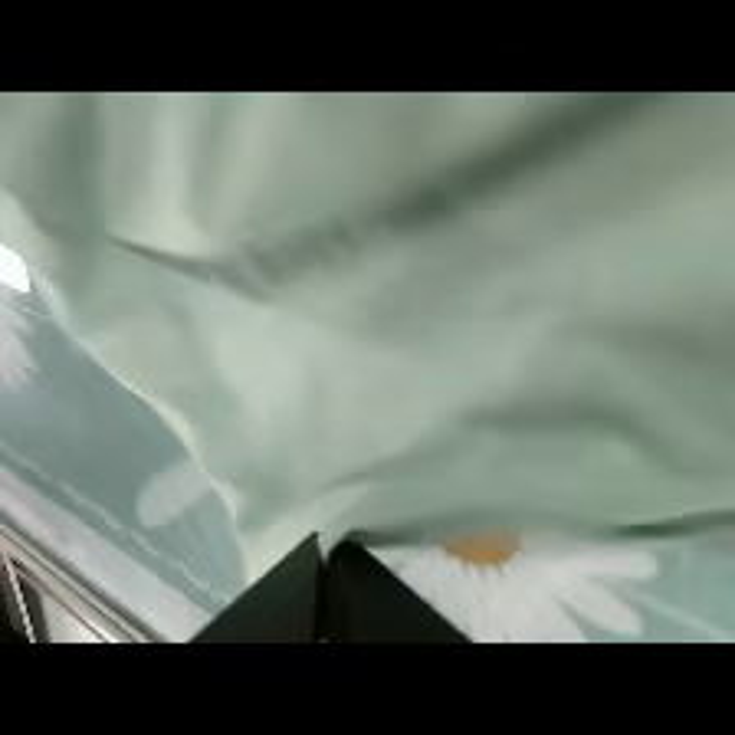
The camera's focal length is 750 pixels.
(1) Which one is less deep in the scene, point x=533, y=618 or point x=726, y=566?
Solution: point x=726, y=566
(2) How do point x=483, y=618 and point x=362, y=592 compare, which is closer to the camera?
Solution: point x=362, y=592
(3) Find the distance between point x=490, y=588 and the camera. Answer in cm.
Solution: 28.3
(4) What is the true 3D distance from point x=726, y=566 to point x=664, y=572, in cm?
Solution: 1.9
